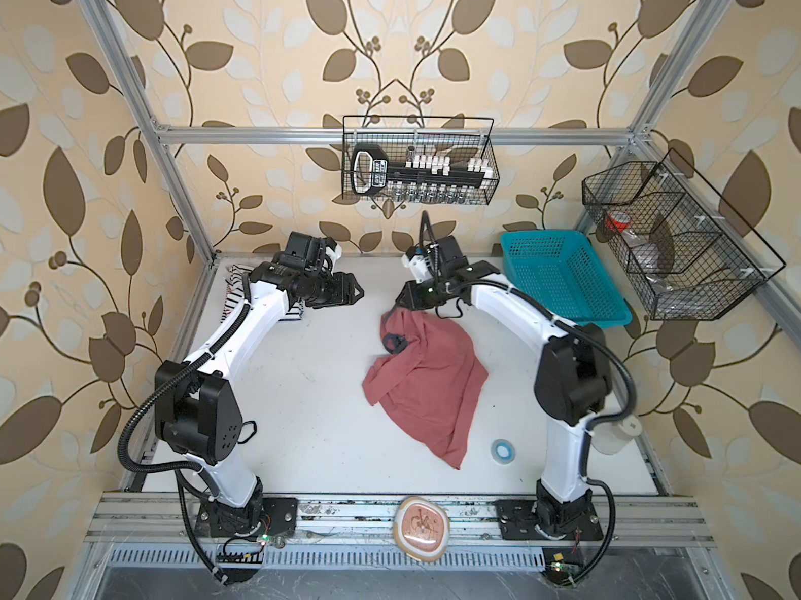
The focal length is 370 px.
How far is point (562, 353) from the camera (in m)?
0.509
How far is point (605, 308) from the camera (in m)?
1.020
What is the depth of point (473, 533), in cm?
74.2
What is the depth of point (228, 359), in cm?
48.6
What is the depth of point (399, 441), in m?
0.874
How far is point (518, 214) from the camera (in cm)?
113.4
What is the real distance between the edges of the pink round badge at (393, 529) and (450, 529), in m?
0.108
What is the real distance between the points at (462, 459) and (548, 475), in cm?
21.4
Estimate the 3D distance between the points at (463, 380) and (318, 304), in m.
0.434
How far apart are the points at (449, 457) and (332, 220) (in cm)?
73.2
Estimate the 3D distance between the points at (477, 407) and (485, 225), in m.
0.571
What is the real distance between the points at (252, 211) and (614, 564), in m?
1.187
